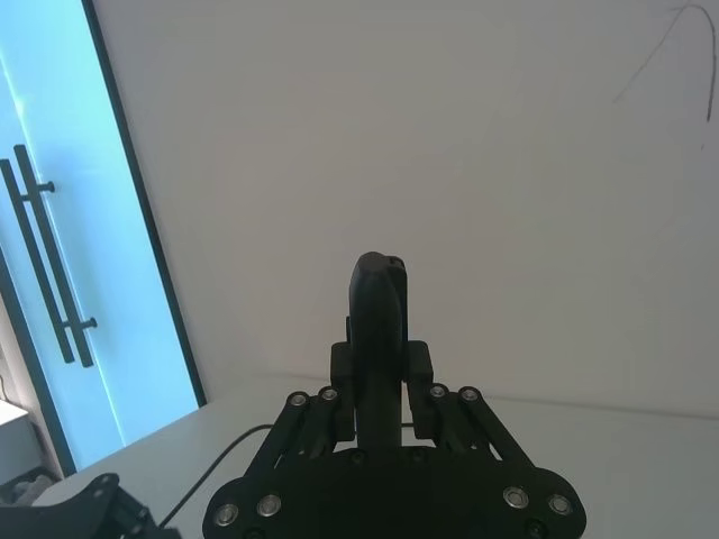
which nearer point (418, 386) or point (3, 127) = point (418, 386)
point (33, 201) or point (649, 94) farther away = point (33, 201)
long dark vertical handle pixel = (51, 258)
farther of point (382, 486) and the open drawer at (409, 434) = Not visible
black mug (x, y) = Black mug not found
